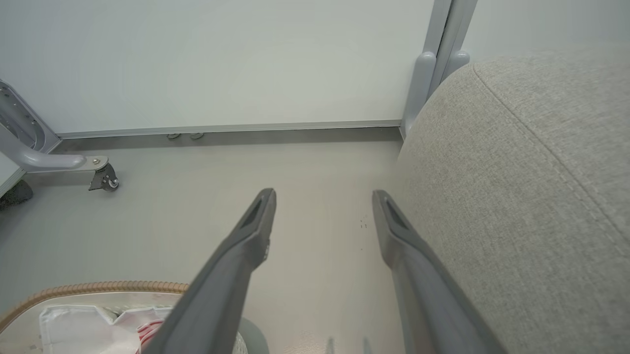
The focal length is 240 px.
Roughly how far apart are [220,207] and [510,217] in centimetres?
50.9

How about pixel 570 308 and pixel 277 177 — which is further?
pixel 277 177

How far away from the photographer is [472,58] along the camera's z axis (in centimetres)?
48.7

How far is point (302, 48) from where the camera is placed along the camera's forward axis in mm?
475

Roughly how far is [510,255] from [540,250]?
0.66 inches

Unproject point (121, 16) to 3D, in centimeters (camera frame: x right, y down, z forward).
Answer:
(-36.0, -29.9, 43.2)

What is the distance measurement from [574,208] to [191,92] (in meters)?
0.630

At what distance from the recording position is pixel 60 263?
464 millimetres

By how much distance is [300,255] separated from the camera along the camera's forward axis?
44.8 centimetres

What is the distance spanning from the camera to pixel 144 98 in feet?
1.825

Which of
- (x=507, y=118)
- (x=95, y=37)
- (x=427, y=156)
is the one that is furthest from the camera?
(x=95, y=37)

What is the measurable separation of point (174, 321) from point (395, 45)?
541 millimetres

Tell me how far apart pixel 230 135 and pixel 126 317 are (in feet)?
1.653

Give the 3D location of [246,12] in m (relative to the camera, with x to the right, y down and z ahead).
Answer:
(-0.122, -0.298, 0.430)

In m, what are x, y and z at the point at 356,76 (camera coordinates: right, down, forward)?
(0.091, -0.215, 0.516)

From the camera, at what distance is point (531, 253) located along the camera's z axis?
136 millimetres

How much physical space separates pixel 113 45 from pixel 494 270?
2.269ft

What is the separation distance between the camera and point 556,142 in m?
0.148

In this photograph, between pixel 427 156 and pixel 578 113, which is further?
pixel 427 156

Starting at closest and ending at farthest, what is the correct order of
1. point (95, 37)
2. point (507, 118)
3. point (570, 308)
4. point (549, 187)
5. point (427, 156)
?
point (570, 308) < point (549, 187) < point (507, 118) < point (427, 156) < point (95, 37)

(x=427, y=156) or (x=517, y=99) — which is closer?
(x=517, y=99)

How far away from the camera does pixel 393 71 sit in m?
0.506

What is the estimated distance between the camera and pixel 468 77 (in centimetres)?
23.6
